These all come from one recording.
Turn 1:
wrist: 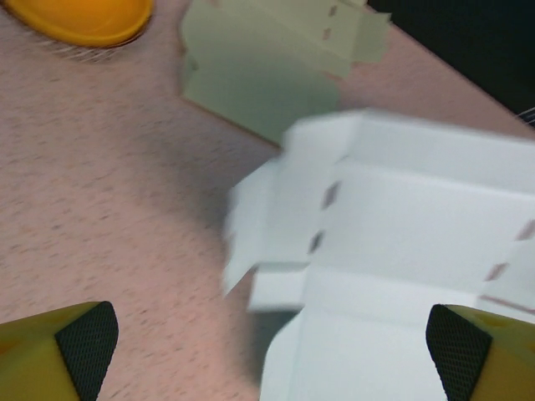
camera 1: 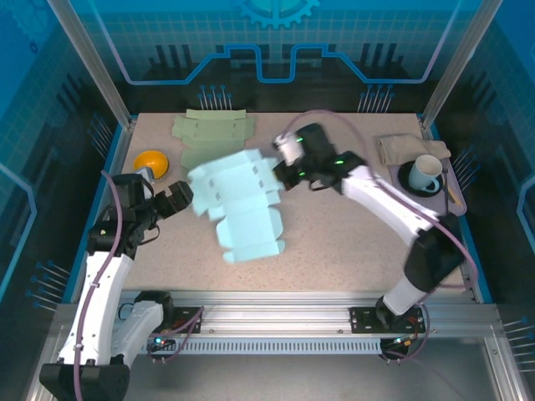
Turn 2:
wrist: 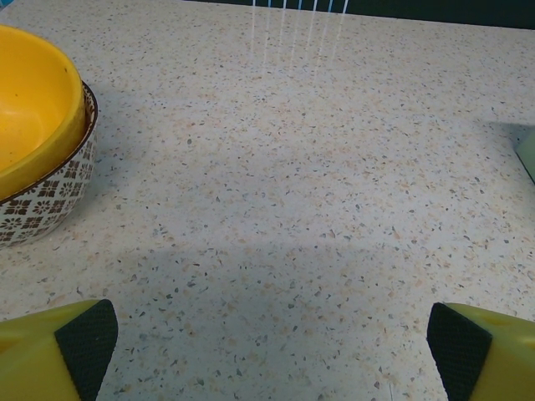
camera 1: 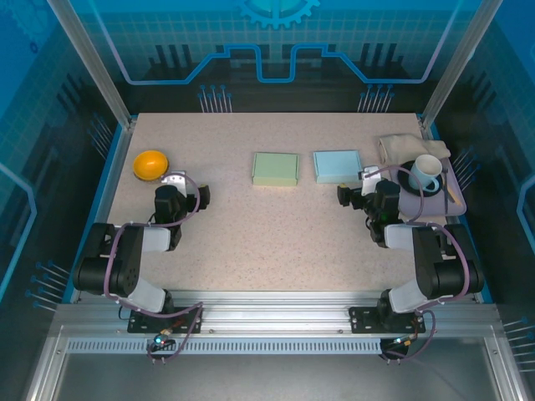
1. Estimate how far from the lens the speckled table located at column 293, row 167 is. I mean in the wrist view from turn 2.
22.9 cm
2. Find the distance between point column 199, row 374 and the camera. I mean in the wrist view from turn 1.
28.2 cm
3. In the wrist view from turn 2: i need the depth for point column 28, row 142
18.9 cm
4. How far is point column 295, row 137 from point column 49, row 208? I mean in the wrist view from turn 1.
21.2 cm
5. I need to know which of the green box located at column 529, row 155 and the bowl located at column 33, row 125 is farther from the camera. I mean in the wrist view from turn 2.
The green box
